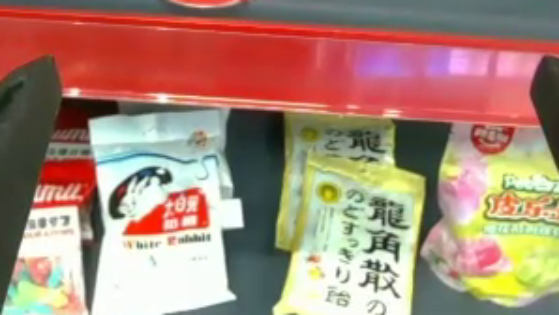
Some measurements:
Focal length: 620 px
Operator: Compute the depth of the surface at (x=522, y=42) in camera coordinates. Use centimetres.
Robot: 27.7 cm
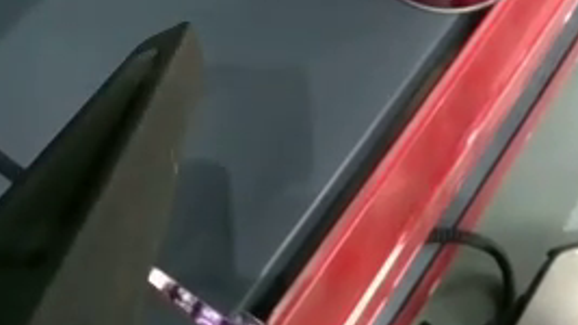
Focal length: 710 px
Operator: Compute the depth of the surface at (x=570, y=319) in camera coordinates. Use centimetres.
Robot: 92.1 cm
